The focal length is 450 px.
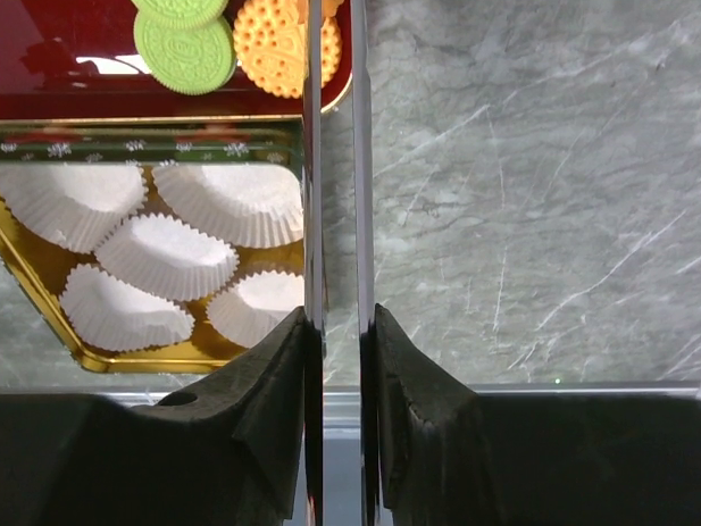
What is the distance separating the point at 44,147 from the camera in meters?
0.204

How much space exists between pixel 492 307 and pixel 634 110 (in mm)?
161

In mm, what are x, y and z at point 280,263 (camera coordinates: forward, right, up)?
(275, -43, 0)

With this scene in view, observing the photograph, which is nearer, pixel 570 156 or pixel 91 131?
pixel 91 131

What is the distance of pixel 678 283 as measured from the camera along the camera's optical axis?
31.5 centimetres

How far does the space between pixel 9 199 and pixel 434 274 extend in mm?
259

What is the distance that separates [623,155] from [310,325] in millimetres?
218

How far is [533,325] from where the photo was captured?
1.147ft

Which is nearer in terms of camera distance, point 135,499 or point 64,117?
point 135,499

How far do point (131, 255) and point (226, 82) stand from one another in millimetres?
133

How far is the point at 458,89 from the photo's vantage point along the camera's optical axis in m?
0.225

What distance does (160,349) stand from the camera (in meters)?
0.329

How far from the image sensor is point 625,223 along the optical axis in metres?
0.280

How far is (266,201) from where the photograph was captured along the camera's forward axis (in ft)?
0.869

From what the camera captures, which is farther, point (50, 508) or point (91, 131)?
point (91, 131)

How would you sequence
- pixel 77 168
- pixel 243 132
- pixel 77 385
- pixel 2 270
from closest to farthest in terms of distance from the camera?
pixel 243 132 → pixel 77 168 → pixel 2 270 → pixel 77 385

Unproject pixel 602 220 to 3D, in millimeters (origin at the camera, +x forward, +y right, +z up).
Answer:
(279, 160, 27)

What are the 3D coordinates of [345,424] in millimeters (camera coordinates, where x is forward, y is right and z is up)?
(463, -5, -167)

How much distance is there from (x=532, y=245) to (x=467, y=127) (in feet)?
0.330

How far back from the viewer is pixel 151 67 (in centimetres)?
21.1

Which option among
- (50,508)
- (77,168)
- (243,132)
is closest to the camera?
(50,508)

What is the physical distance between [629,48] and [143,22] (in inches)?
8.90

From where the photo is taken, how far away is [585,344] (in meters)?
0.366
